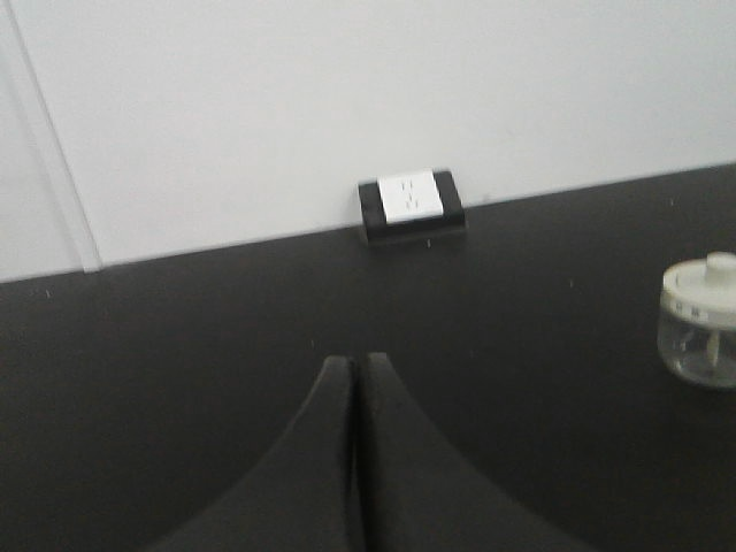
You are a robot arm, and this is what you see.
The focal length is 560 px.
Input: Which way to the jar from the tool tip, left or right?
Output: Right.
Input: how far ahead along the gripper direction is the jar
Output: 26.7 centimetres.
